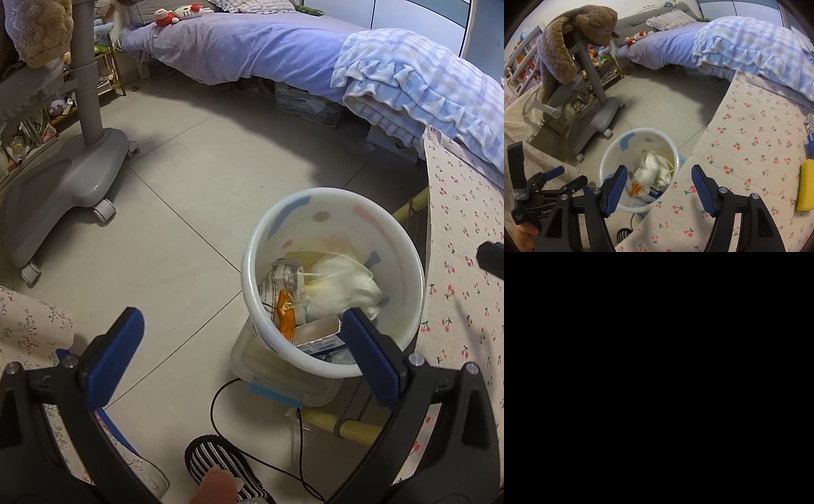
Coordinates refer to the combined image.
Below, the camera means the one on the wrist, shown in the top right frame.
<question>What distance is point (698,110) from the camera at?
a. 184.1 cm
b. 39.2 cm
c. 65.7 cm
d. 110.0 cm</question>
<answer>c</answer>
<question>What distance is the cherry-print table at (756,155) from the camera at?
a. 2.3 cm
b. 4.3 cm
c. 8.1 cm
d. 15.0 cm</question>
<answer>d</answer>
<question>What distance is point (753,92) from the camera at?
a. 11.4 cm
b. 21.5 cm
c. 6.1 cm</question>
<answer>b</answer>
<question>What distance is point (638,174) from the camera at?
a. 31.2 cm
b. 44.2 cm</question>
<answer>a</answer>
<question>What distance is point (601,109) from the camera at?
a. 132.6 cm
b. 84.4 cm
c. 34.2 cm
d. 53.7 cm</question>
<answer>b</answer>
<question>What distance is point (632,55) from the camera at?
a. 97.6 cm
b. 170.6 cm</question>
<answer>a</answer>
